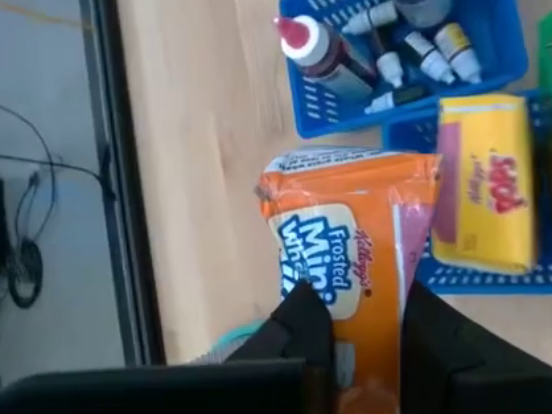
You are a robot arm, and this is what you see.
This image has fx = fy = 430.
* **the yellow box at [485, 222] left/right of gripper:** right
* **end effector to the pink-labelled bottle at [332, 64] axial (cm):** 19.4
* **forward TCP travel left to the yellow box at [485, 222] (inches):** 2.7
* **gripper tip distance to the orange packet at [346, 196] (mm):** 31
